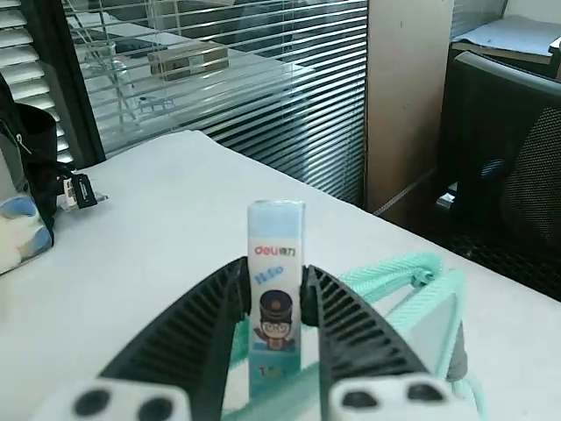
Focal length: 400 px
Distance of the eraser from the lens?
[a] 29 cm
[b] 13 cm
[b] 13 cm
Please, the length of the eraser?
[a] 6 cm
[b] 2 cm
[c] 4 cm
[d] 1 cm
[a] 6 cm
